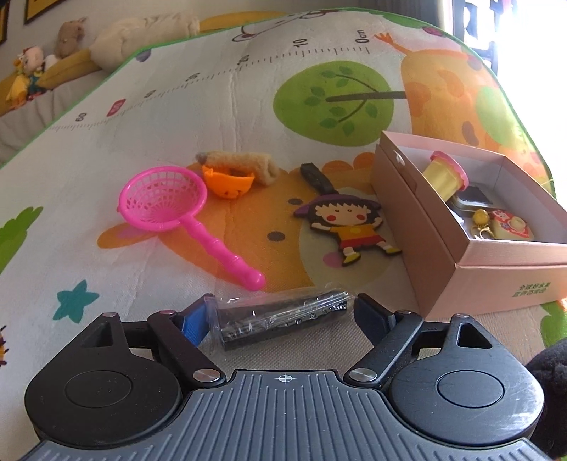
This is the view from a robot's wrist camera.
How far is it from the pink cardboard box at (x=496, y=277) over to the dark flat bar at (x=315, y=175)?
Looks like 21.6 cm.
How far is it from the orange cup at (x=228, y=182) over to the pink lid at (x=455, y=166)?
Looks like 23.5 cm.
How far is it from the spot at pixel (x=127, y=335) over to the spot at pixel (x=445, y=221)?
Looks like 17.3 cm.
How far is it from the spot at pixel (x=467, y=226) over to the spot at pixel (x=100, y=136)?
Looks like 60.8 cm.
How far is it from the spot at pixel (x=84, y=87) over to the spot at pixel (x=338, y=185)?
Looks like 105.0 cm.
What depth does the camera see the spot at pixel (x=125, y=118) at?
I'd say 40.1 cm.
